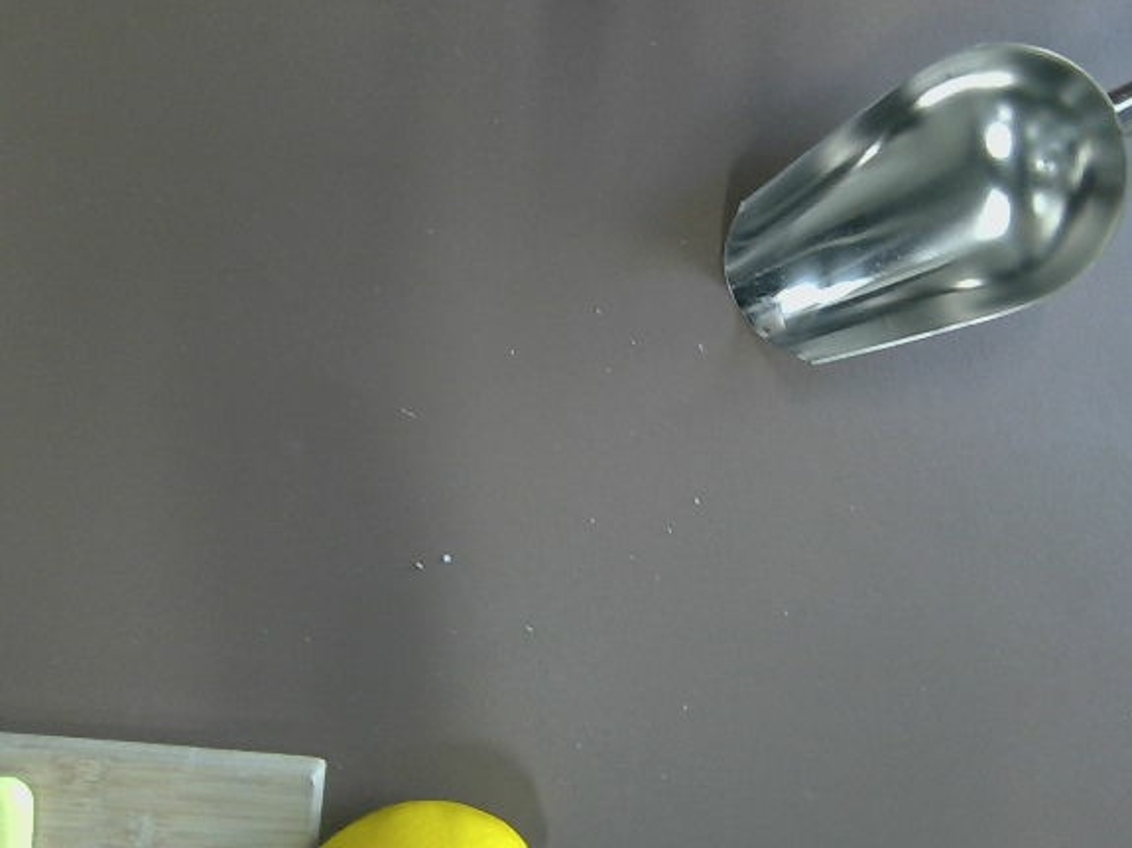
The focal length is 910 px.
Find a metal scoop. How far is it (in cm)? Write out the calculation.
Pixel: (965, 197)
Opposite edges: (931, 67), (1074, 274)
Size in the image = sqrt((1074 - 931)^2 + (274 - 67)^2) = 252 px
Physical size ≈ 9.4 cm
Depth = focal length * physical size / size in the image = 910 * 9.4 / 252 = 33.9 cm
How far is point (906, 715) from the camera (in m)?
0.39
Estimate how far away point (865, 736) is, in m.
0.39
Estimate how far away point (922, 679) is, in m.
0.39
